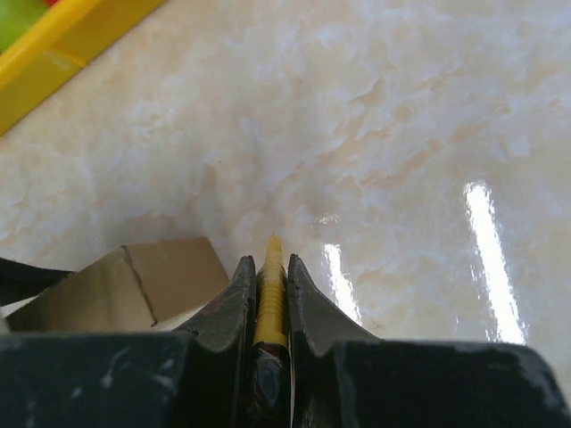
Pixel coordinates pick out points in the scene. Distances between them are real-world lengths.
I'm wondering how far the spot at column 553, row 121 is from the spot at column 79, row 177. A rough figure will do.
About 38 centimeters.
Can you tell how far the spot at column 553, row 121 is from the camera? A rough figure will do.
About 22 centimeters.
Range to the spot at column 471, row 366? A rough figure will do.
About 4 centimeters.
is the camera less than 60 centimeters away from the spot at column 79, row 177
Yes.
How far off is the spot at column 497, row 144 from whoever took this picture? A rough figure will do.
About 23 centimeters.
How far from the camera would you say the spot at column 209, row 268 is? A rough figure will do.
About 27 centimeters.
